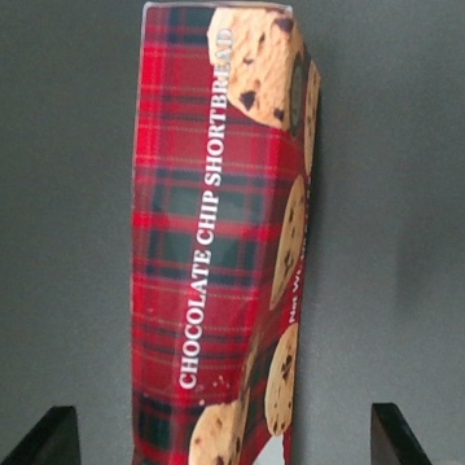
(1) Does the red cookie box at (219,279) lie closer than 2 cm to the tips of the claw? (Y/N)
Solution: N
